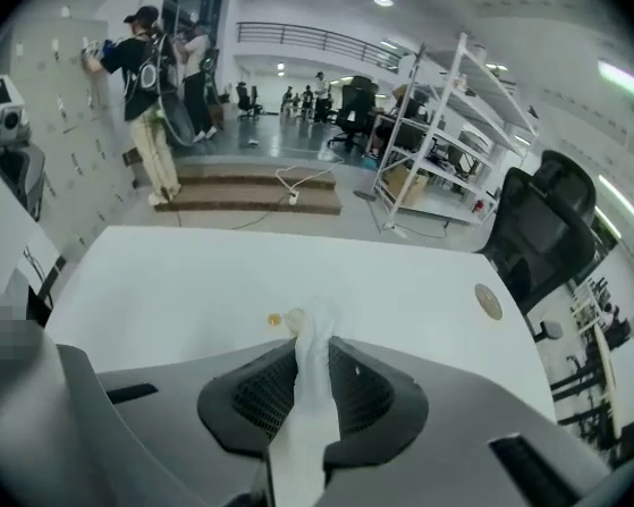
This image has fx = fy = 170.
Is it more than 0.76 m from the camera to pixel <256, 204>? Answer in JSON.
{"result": true}
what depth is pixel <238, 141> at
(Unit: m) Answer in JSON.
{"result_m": 2.0}
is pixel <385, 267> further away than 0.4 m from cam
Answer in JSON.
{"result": false}
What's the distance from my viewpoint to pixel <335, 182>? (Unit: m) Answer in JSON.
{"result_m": 1.8}
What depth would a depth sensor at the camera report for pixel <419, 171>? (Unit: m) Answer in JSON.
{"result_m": 1.6}
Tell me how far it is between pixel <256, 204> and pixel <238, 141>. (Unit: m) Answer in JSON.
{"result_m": 1.4}
